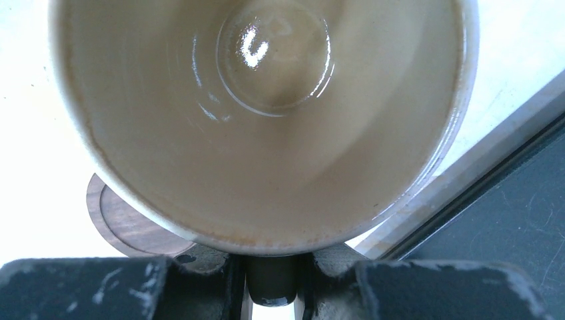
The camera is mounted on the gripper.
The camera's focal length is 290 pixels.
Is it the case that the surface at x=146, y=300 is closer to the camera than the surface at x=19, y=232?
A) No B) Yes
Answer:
B
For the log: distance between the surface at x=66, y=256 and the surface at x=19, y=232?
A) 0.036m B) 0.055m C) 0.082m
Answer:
A
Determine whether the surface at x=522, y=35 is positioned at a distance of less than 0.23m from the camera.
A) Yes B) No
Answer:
A
